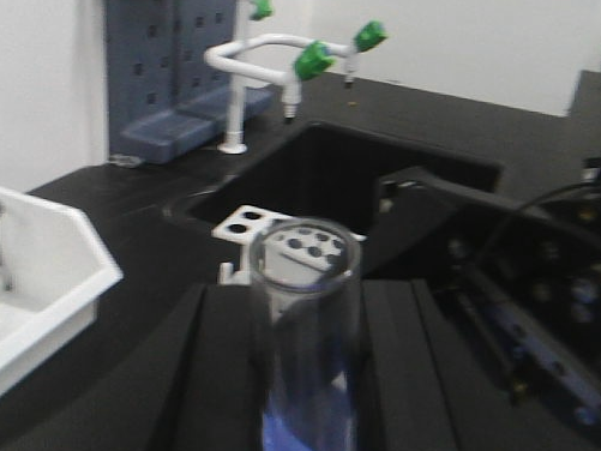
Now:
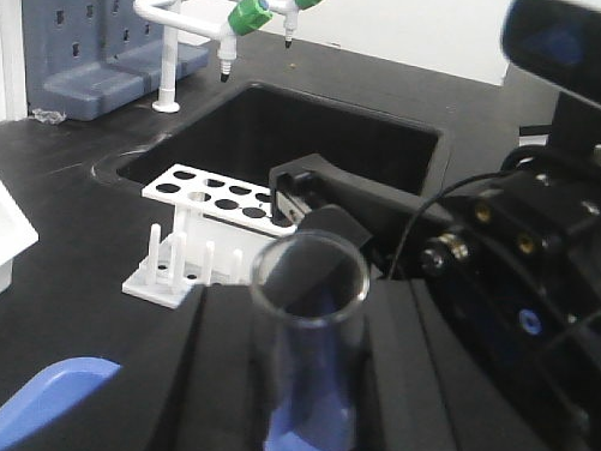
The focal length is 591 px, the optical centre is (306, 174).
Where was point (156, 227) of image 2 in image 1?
[224, 265]
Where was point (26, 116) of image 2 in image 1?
[107, 162]
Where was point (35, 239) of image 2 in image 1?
[118, 277]
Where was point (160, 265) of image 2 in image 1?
hidden
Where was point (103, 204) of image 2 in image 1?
[176, 243]
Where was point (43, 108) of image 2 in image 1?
[122, 153]
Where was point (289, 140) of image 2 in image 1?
[351, 178]
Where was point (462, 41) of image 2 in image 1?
[524, 75]
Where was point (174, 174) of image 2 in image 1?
[243, 214]
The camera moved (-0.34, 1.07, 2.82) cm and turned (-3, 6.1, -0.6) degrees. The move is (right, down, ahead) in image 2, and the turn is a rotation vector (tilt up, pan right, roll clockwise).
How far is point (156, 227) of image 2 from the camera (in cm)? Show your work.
Match in image 1: (224, 265)
Lens distortion: small
Without the rotation = (224, 265) rotated by (3, -6.1, 0.6) degrees = (159, 234)
Shift in y = 234 - 227 = 7 px, too small to triangulate
Depth by eye ≈ 54.1 cm
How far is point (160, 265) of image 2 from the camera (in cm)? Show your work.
Match in image 1: hidden, so can't triangulate
Depth by eye ≈ 59.5 cm
